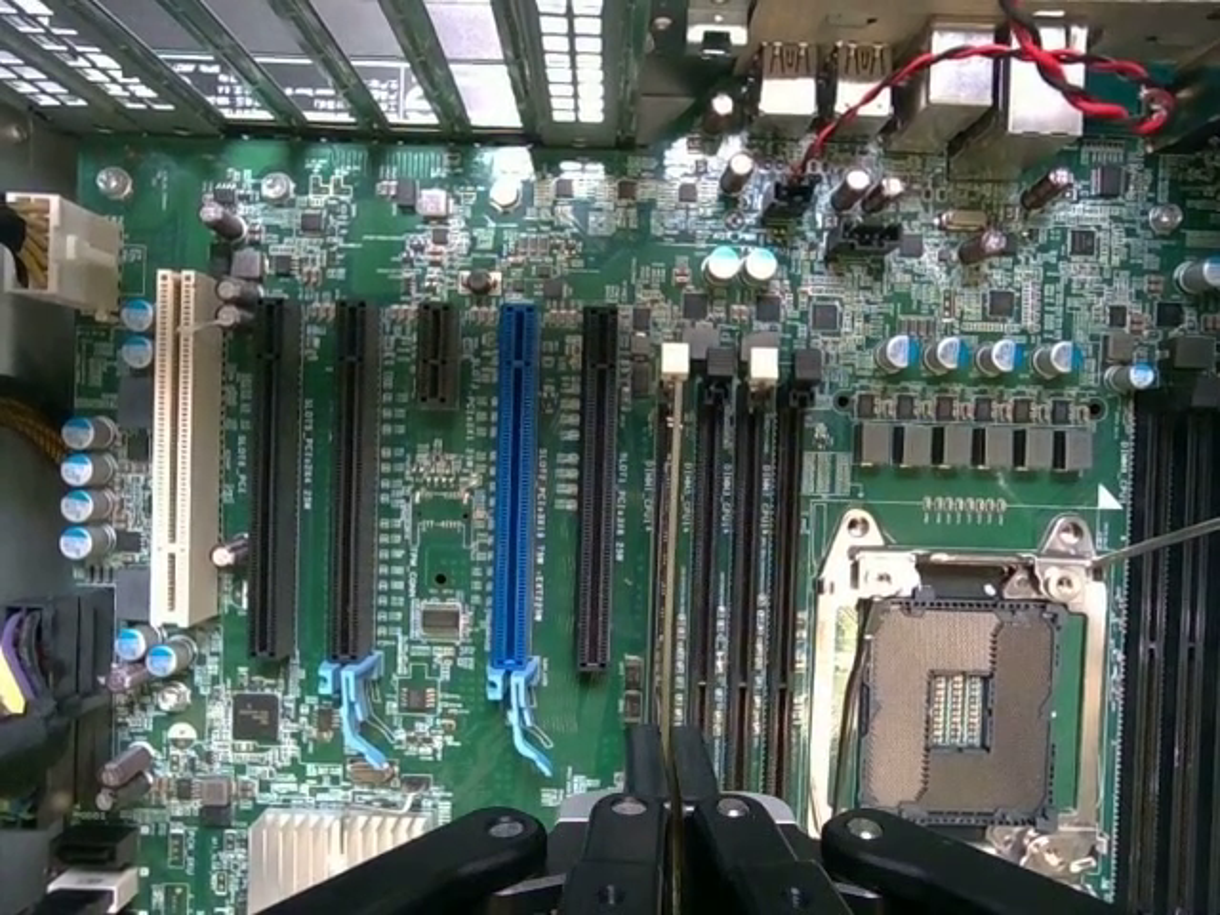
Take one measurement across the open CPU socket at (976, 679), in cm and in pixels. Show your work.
Physical size ~ 7.7 cm
Opposite edges: (815, 672), (1103, 686)
Size in the image = sqrt((1103 - 815)**2 + (686 - 672)**2) = 288 px
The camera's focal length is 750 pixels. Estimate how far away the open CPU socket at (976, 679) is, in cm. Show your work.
Depth = focal length * physical size / size in the image = 750 * 7.7 / 288 = 20.1 cm
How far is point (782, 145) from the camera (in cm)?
19.3
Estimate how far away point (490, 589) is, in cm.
19.5
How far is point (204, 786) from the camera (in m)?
0.194
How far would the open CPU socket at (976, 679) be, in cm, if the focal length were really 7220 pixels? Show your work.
Depth = focal length * physical size / size in the image = 7220 * 7.7 / 288 = 193.0 cm
